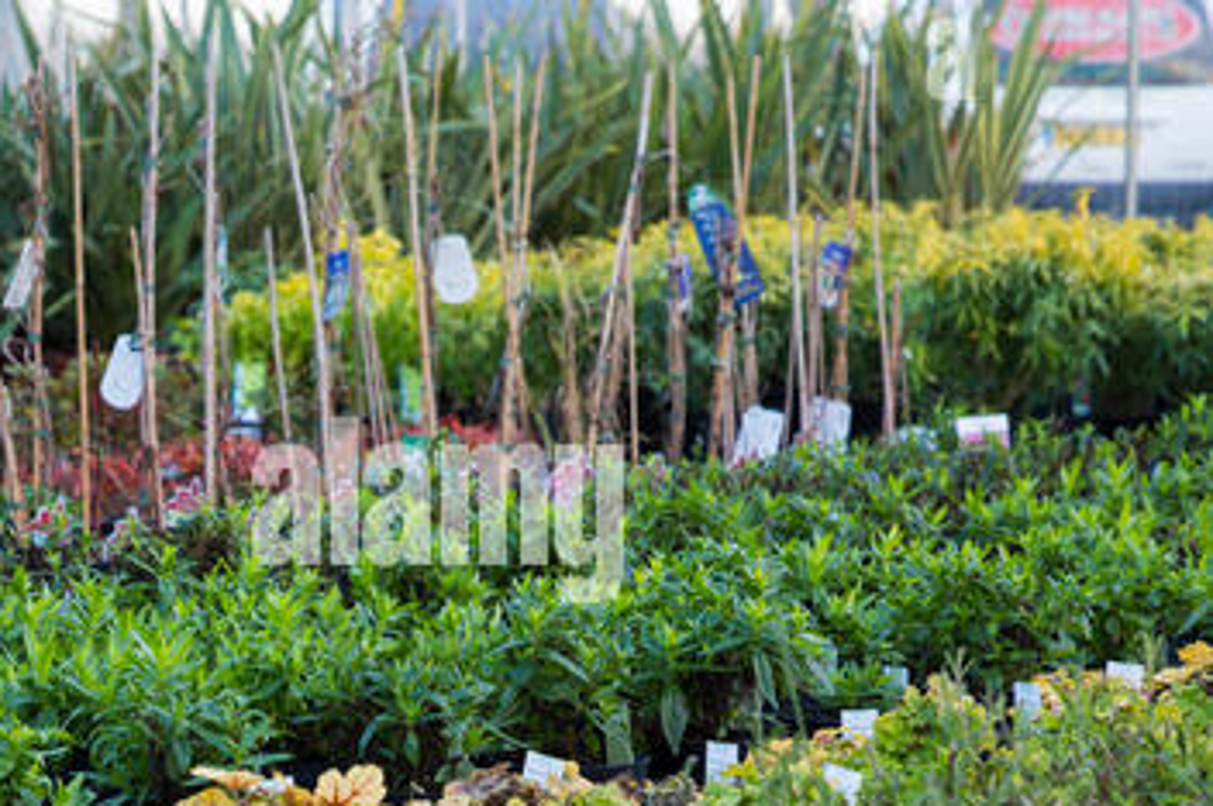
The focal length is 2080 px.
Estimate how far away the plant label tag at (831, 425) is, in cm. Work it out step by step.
Edge pixels: (831, 397), (831, 447)
True size: about 16.8 cm
Apparent size = 447 - 397 = 50 px
Distance = focal length * true size / apparent size = 2080 * 16.8 / 50 = 698.9 cm
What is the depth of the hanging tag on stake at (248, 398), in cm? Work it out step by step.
Edge pixels: (250, 359), (246, 436)
True size: about 30.4 cm
Apparent size = sqrt((250 - 246)^2 + (436 - 359)^2) = 77 px
Distance = focal length * true size / apparent size = 2080 * 30.4 / 77 = 821.2 cm
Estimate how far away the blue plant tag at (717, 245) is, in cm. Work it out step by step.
Edge pixels: (694, 184), (751, 303)
True size: about 41.7 cm
Apparent size = sqrt((751 - 694)^2 + (303 - 184)^2) = 132 px
Distance = focal length * true size / apparent size = 2080 * 41.7 / 132 = 657.1 cm
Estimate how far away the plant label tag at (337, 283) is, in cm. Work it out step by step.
Edge pixels: (339, 248), (335, 317)
True size: about 19.8 cm
Apparent size = sqrt((339 - 335)^2 + (317 - 248)^2) = 69 px
Distance = focal length * true size / apparent size = 2080 * 19.8 / 69 = 596.9 cm
